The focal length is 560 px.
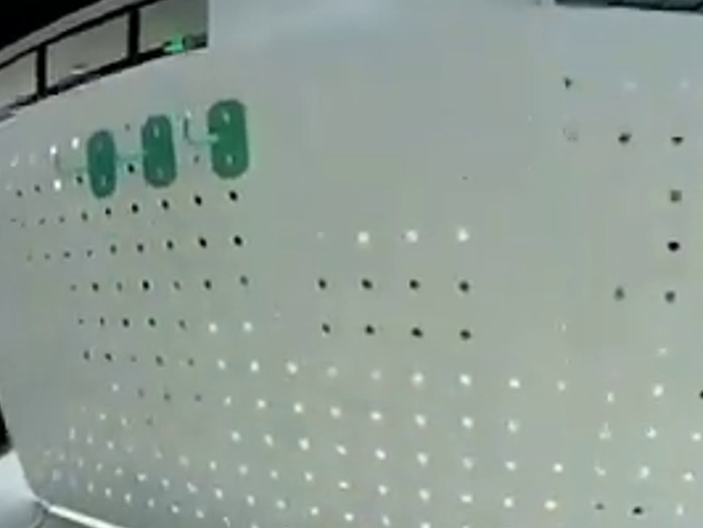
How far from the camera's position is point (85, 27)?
148.31 inches

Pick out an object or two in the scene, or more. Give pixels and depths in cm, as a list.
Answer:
- white pegboard mounting plate [556,323]: 26.2 cm

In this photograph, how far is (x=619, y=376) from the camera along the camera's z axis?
0.255 metres

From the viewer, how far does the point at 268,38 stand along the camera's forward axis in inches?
11.23

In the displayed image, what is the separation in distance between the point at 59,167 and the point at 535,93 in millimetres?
313

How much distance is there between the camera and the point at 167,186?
0.326 meters

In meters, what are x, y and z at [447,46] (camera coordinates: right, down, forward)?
(0.043, -0.107, 0.254)

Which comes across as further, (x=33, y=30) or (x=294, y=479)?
(x=33, y=30)

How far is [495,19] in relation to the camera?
243 millimetres

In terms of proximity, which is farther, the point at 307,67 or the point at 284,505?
the point at 284,505

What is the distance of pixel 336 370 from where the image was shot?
313 millimetres

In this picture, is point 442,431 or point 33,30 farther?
point 33,30

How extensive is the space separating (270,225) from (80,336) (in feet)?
0.630

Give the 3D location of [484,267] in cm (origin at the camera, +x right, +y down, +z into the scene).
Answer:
(6.5, 0.1, 27.0)

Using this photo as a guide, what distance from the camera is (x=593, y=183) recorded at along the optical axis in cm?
24.3

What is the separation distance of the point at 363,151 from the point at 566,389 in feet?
0.526

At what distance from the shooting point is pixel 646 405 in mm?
253

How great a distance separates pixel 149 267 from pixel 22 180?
14.7cm
